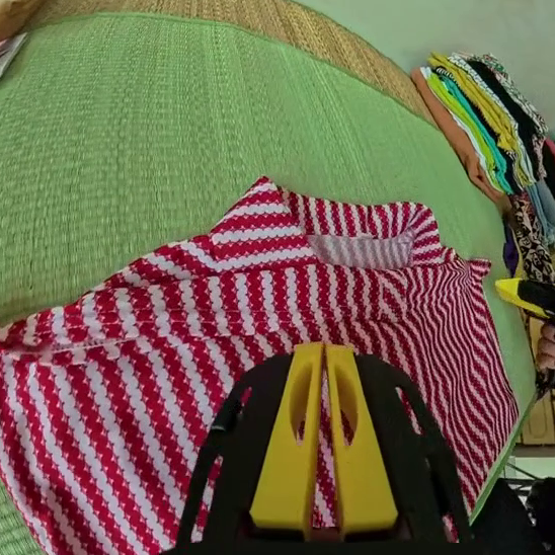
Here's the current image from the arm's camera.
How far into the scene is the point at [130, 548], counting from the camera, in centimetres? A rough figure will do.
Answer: Approx. 12 centimetres
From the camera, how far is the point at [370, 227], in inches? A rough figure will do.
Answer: Approx. 14 inches
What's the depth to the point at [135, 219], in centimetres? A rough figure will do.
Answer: Approx. 23 centimetres
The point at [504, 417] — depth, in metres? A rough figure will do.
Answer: Approx. 0.37 metres
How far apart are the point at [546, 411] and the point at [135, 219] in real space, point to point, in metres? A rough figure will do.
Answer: Approx. 2.53 metres
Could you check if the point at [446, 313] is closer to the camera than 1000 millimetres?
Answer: Yes
